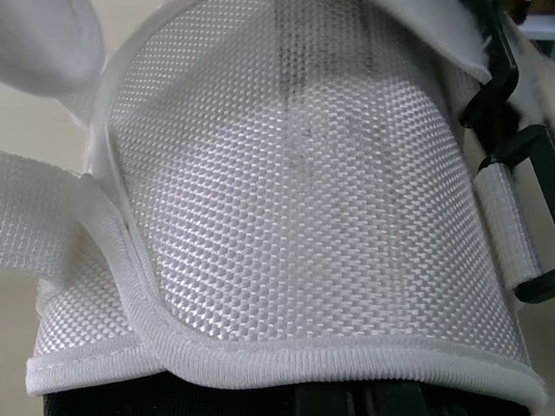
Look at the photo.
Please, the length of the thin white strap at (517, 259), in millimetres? Approximately 26 millimeters.
